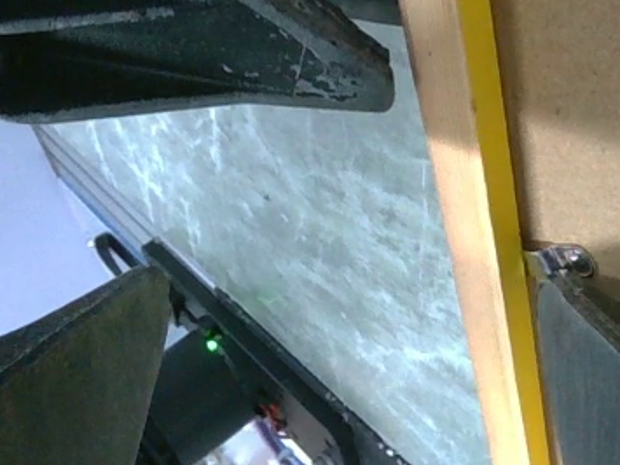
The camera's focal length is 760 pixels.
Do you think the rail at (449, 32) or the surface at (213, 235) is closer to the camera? The rail at (449, 32) is closer to the camera.
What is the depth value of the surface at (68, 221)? About 69.7 cm from the camera.
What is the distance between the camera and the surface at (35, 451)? That's 9.7 cm.
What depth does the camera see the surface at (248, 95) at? The surface at (248, 95) sits about 14.5 cm away.
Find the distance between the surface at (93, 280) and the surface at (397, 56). My estimate is 62.3 cm.
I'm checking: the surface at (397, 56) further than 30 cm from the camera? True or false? false
